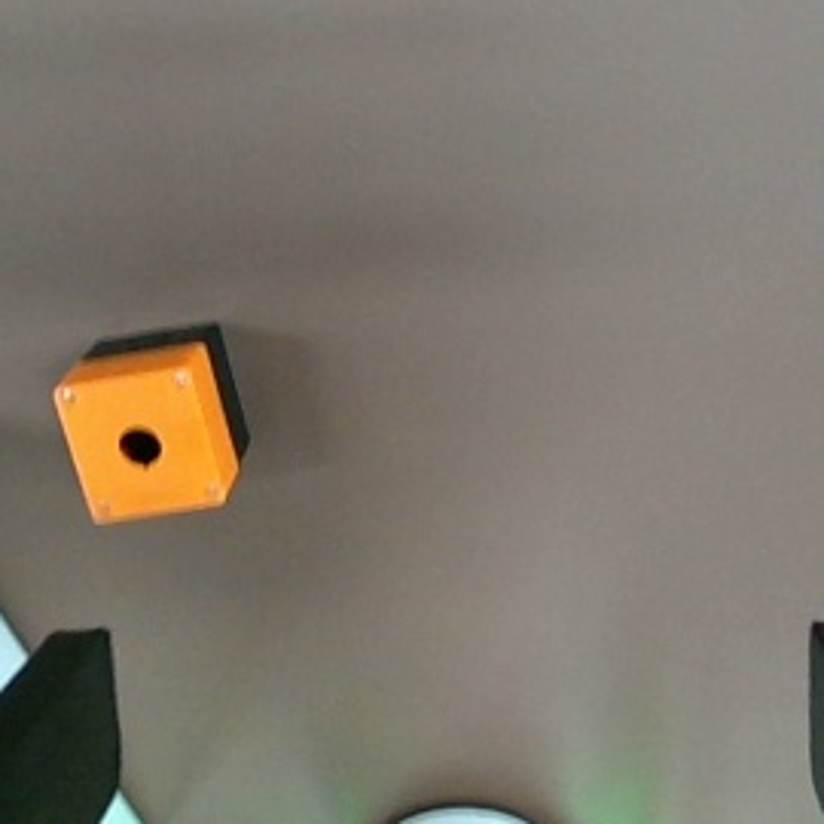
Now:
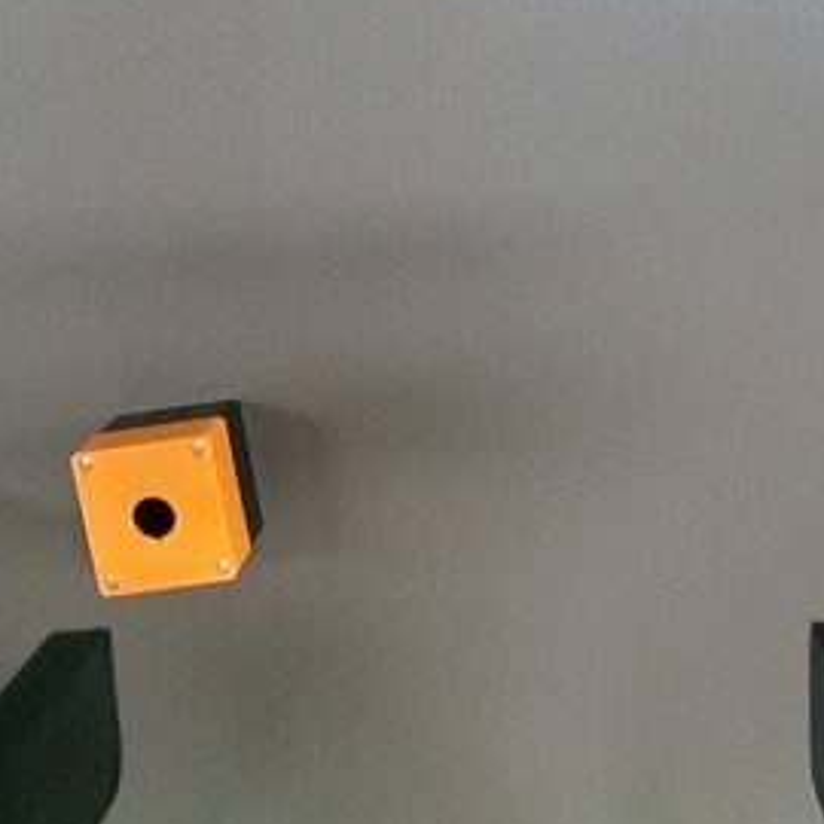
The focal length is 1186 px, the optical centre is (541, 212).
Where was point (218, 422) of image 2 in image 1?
[199, 350]
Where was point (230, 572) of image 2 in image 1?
[219, 495]
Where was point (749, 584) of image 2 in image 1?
[730, 486]
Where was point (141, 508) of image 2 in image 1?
[127, 438]
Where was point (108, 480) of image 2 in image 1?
[92, 413]
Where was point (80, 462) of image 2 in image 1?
[63, 396]
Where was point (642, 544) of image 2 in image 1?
[625, 451]
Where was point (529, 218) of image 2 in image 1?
[507, 136]
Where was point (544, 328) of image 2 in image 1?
[524, 245]
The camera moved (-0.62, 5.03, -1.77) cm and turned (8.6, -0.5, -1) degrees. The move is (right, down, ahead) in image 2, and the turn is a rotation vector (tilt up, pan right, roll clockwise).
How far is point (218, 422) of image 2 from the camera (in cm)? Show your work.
Match in image 1: (199, 350)
Lens distortion: small
Without the rotation = (199, 350) rotated by (-8.6, 0.5, 1) degrees = (196, 528)
Disparity in y = 528 − 422 = 106 px
Pixels from centre = 528 − 212 = 316 px
Depth = (focal length × move down − pixels from centre × move ahead) / disparity = (1186 × 5.03 − 316 × (-1.77)) / 106 = (5965.58 − (-559.32)) / 106 = 6524.9 / 106 = 61.6 cm
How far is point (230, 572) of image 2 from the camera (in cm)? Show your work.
Match in image 1: (219, 495)
Lens distortion: small
Without the rotation = (219, 495) rotated by (-8.6, 0.5, 1) degrees = (208, 685)
Disparity in y = 685 − 572 = 113 px
Pixels from centre = 685 − 212 = 473 px
Depth = (focal length × move down − pixels from centre × move ahead) / disparity = (1186 × 5.03 − 473 × (-1.77)) / 113 = (5965.58 − (-837.21)) / 113 = 6802.79 / 113 = 60.2 cm
